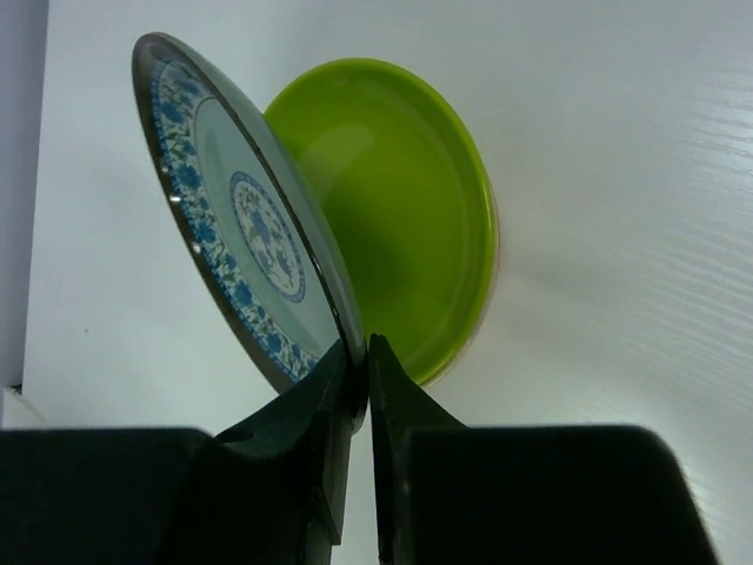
Input: Is the green plate at <412, 212> positioned less than 5 cm from the arm's fingertips? Return a boolean.
Output: False
